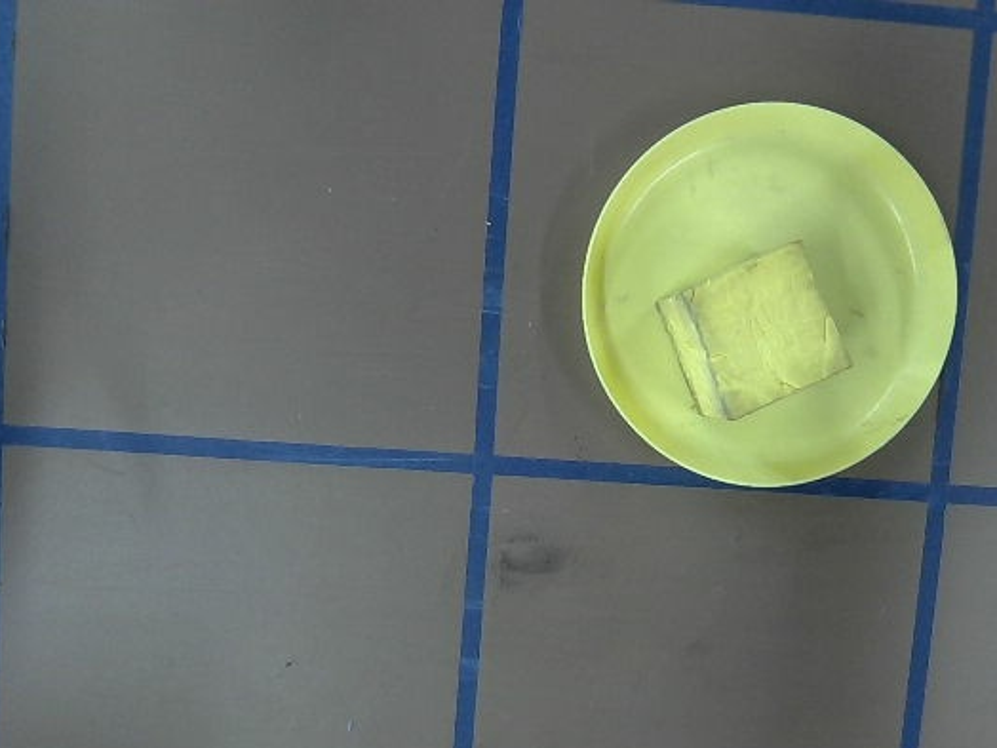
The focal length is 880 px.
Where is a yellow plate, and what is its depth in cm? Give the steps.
Location: (750, 179)
Endpoints: (769, 103), (769, 486)
Size in pixels = 486 - 103 = 383 px
Real size: about 18.6 cm
Depth = focal length * real size / size in pixels = 880 * 18.6 / 383 = 42.7 cm
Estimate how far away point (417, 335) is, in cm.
44.4
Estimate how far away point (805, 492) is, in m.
0.460
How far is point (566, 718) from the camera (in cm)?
46.6
